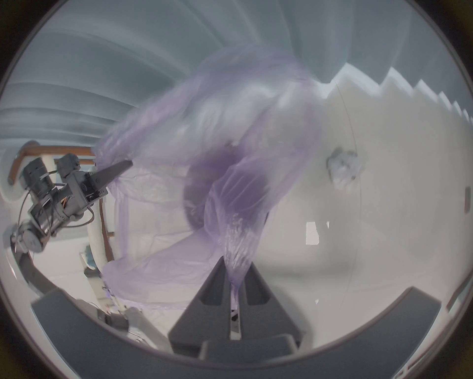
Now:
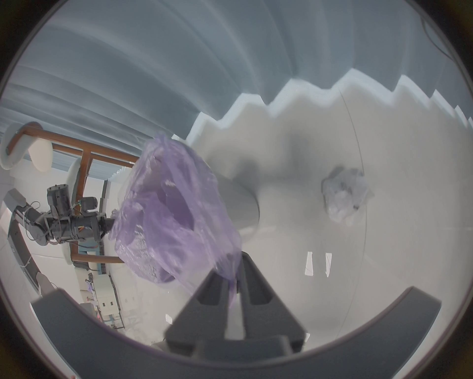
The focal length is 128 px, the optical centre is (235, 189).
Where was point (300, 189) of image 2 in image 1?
[311, 167]
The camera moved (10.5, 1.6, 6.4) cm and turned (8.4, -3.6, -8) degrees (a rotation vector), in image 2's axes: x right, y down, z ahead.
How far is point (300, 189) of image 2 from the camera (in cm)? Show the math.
Same point in image 1: (311, 167)
Lens distortion: too large to triangulate
Depth by eye ≈ 27.5 cm
